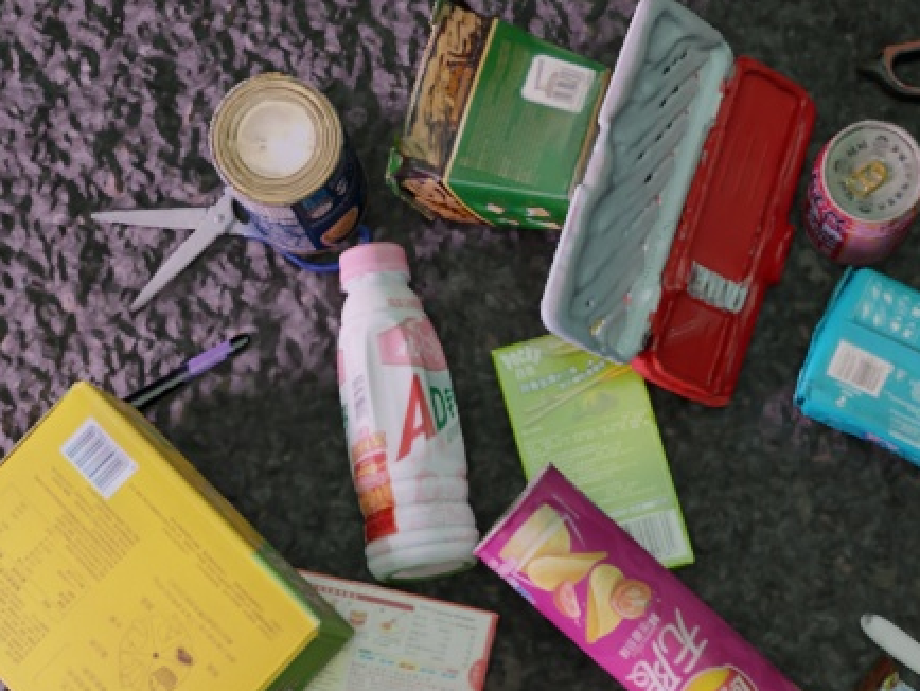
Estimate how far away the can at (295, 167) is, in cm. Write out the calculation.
Endpoints: (287, 75), (287, 254)
True span ≈ 10.3 cm
Span in pixels = 254 - 75 = 179 px
Focal length ≈ 1950 px
Distance = focal length * true span / span in pixels = 1950 * 10.3 / 179 = 112.2 cm
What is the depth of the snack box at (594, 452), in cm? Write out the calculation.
Endpoints: (496, 349), (690, 564)
True span ≈ 17.3 cm
Span in pixels = sqrt((690 - 496)^2 + (564 - 349)^2) = 290 px
Distance = focal length * true span / span in pixels = 1950 * 17.3 / 290 = 116.3 cm
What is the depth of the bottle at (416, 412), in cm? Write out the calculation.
Endpoints: (371, 243), (427, 578)
True span ≈ 20.1 cm
Span in pixels = sqrt((427 - 371)^2 + (578 - 243)^2) = 340 px
Distance = focal length * true span / span in pixels = 1950 * 20.1 / 340 = 115.3 cm
